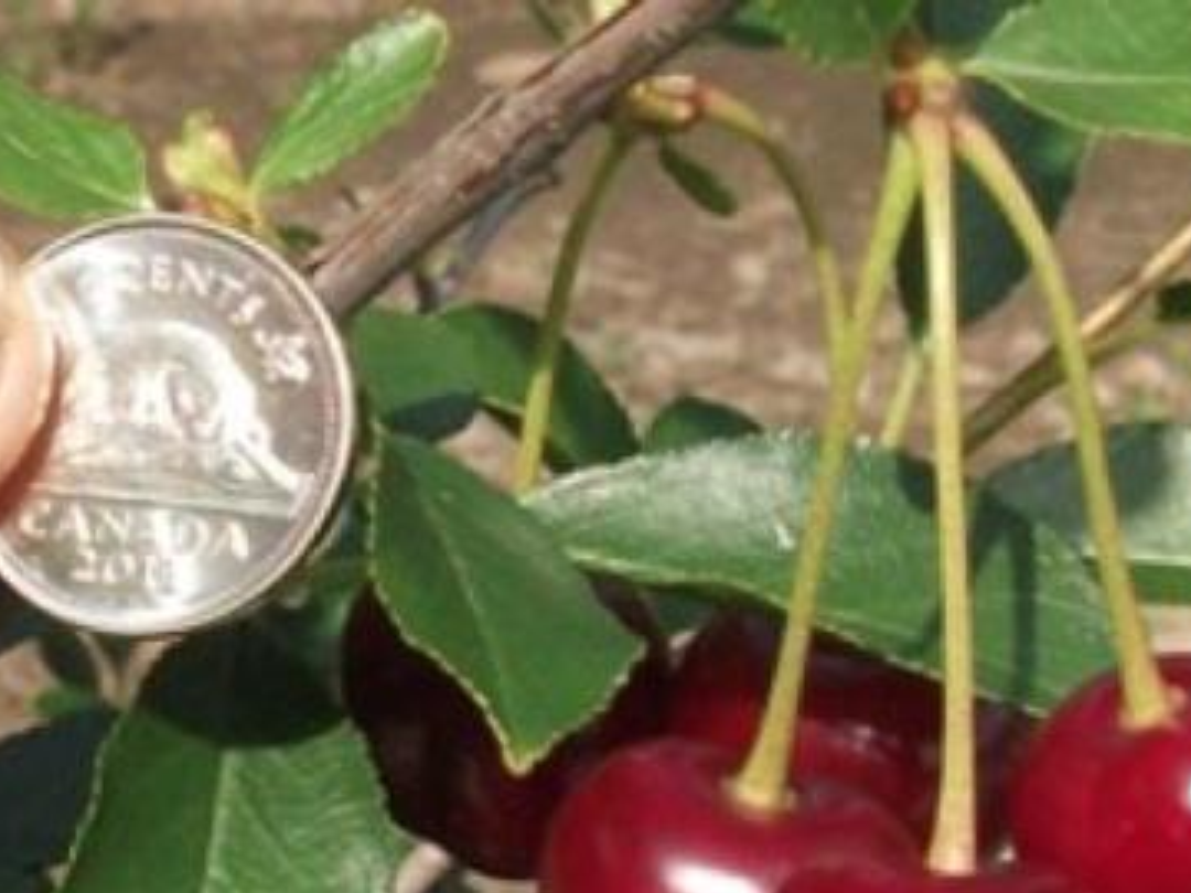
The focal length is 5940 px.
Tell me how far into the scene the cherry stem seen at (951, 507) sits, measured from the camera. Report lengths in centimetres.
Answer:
Around 30.7 cm.
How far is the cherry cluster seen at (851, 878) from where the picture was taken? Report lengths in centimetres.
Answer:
Close to 31.0 cm.
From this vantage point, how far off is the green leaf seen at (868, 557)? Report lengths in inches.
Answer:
Somewhere near 13.1 in.
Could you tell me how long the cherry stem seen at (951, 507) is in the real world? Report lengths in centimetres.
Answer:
I'd say 3.9 cm.
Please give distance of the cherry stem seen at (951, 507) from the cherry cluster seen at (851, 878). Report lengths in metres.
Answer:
Around 0.020 m.
